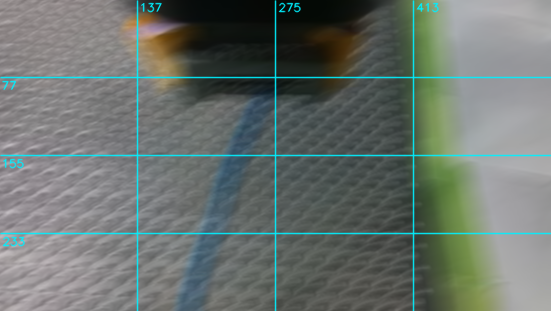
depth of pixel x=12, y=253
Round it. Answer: Pixel x=12, y=253 lies at roughly 35 centimeters from the camera.
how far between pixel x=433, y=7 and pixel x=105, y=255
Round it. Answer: Pixel x=433, y=7 and pixel x=105, y=255 sit about 49 centimeters from each other.
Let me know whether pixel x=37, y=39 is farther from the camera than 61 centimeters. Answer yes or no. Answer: No.
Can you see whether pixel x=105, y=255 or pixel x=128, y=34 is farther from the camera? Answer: Between pixel x=105, y=255 and pixel x=128, y=34, the object deeper in the scene is pixel x=128, y=34.
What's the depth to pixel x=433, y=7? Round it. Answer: The scene depth at pixel x=433, y=7 is 57 centimeters.
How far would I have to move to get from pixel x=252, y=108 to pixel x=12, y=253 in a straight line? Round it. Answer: A string stretched from pixel x=252, y=108 to pixel x=12, y=253 would measure 25 centimeters.
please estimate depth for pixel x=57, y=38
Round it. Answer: From where the picture was taken, pixel x=57, y=38 is about 45 centimeters away.
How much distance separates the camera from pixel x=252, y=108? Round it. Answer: In this image, the depth of pixel x=252, y=108 is roughly 45 centimeters.
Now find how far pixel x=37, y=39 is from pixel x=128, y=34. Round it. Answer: Pixel x=37, y=39 lies at a distance from pixel x=128, y=34 of about 9 centimeters.
